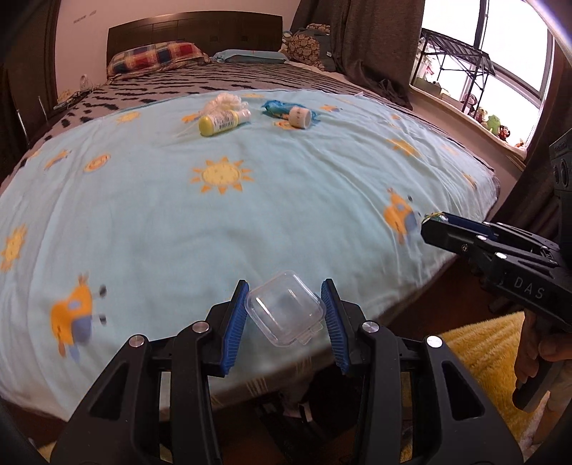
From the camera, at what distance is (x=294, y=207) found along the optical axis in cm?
18.2

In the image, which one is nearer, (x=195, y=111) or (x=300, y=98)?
(x=195, y=111)

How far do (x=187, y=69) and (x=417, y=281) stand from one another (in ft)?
4.58

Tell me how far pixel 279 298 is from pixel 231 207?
0.09 metres

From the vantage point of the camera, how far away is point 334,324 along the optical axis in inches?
3.43

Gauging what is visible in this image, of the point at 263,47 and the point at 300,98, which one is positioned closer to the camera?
the point at 300,98

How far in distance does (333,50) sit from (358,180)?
1672 mm

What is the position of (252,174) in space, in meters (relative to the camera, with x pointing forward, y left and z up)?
(0.211, 0.033, 0.055)

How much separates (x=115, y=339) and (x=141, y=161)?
20.3 cm

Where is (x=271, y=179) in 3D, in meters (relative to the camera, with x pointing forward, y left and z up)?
(0.208, 0.014, 0.049)

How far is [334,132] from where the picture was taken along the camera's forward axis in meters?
0.31

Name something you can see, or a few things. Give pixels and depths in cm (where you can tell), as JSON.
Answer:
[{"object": "dark headboard", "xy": [193, 26]}, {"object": "yellow bottle", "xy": [223, 121], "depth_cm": 27.2}, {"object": "blue wrapper", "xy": [282, 107], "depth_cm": 32.9}, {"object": "clear plastic box", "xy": [286, 308]}, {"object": "yellow rug", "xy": [475, 353]}, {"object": "plaid pillow", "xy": [157, 57]}]

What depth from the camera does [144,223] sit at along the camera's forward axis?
0.15 metres

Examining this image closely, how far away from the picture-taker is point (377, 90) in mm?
1038

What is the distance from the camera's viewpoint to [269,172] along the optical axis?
0.709 feet

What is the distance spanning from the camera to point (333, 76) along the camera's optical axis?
118.4cm

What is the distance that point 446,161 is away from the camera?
339 mm

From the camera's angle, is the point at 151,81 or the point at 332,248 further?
the point at 151,81
